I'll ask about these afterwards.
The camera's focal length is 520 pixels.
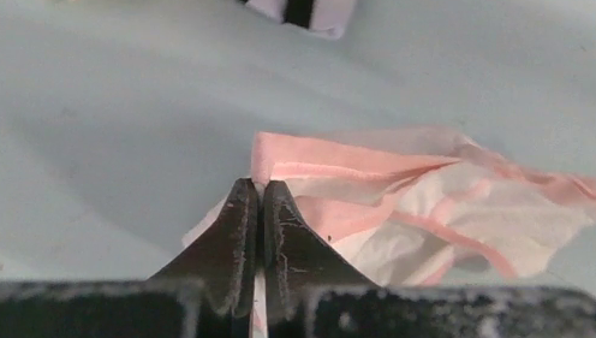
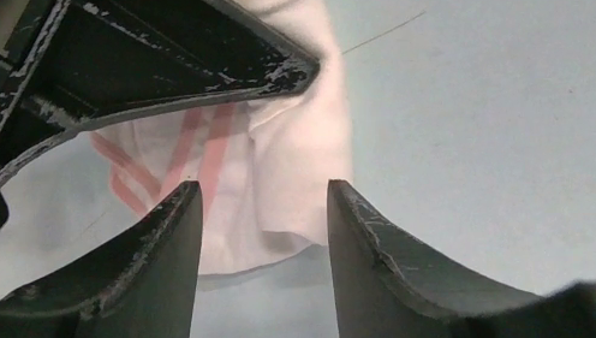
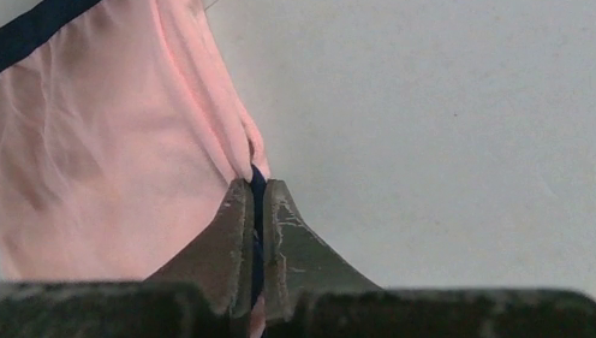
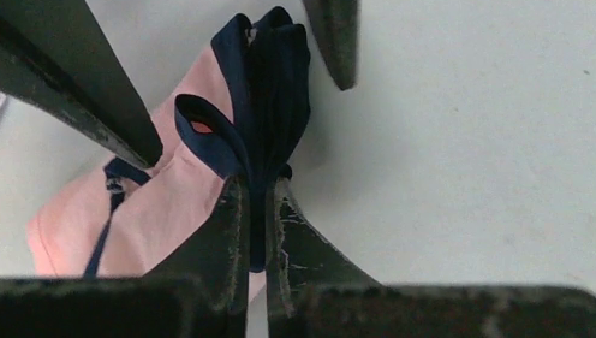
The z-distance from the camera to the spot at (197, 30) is 21.1 cm.
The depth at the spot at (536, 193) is 13.1 cm.
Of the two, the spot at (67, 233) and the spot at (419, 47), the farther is the spot at (67, 233).
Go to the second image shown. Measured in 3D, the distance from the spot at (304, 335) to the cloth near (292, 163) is 7.4 cm.
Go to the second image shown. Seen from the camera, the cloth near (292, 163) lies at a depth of 17.8 cm.
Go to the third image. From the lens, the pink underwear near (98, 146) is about 18.2 cm away.
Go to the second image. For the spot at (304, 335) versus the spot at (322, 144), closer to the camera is the spot at (322, 144).
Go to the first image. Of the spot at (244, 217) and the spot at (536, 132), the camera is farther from the spot at (536, 132).
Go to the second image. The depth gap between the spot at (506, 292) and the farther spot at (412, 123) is 9.9 cm.
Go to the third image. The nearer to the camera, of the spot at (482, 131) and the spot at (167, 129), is the spot at (482, 131).
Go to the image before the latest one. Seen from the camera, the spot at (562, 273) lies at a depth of 11.9 cm.
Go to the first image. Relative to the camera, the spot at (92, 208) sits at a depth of 32.1 cm.
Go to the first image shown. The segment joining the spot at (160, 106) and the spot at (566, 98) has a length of 27.6 cm.
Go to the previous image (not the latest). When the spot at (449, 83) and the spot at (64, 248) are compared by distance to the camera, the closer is the spot at (449, 83).
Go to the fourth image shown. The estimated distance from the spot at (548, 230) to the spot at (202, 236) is 8.5 cm.
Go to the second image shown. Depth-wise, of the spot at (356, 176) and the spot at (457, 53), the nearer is the spot at (457, 53).
